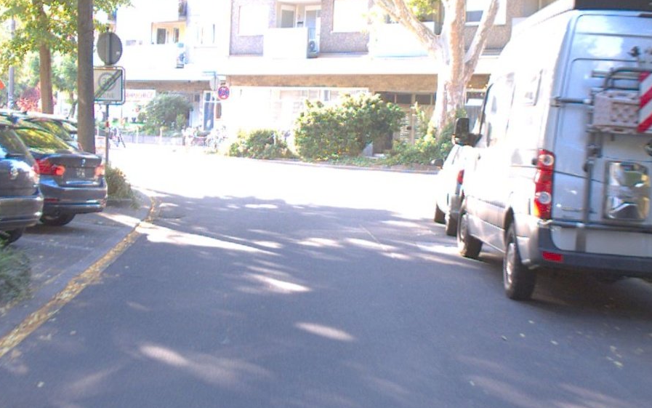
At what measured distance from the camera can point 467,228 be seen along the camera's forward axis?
14.9 metres

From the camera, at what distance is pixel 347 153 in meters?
42.7

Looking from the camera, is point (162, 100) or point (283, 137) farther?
point (162, 100)

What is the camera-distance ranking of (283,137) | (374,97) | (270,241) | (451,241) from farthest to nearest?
(283,137)
(374,97)
(451,241)
(270,241)

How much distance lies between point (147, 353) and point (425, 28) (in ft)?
138

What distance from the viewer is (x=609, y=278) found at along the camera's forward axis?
1124cm

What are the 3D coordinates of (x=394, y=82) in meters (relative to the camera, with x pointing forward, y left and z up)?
(51.23, -3.00, 5.06)

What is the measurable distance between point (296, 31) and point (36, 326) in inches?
1827

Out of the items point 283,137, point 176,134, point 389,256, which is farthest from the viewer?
point 176,134

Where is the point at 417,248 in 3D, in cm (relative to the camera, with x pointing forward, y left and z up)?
(1528, -119, -55)

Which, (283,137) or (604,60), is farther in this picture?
(283,137)

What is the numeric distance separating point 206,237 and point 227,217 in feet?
10.8

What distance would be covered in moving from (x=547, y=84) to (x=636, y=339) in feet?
8.03

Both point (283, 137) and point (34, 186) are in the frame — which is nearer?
point (34, 186)

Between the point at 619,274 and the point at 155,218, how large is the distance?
33.9 ft

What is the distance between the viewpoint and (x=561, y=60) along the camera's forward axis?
1021 cm

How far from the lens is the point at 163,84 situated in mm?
72515

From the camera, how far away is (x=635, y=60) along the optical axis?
10142mm

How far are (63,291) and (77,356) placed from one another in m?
3.05

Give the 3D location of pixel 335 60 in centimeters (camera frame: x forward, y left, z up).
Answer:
(5181, -42, 609)

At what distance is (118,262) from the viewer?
1309 centimetres

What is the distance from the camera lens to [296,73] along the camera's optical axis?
176ft

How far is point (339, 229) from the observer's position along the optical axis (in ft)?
58.5
